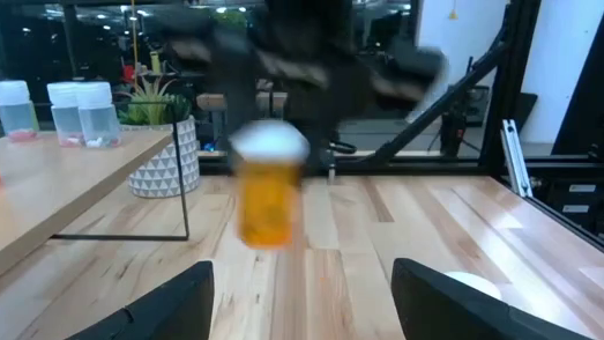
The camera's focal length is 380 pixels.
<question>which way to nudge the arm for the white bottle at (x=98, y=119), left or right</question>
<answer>Left, I think.</answer>
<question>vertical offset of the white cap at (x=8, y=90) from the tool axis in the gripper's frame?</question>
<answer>You'd move 1.7 in up.</answer>
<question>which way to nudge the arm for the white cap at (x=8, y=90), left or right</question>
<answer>Left, I think.</answer>
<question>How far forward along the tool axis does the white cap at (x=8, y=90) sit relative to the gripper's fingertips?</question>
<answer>Estimated 11.7 in.</answer>
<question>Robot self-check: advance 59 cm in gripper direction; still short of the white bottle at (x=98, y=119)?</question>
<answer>nope</answer>
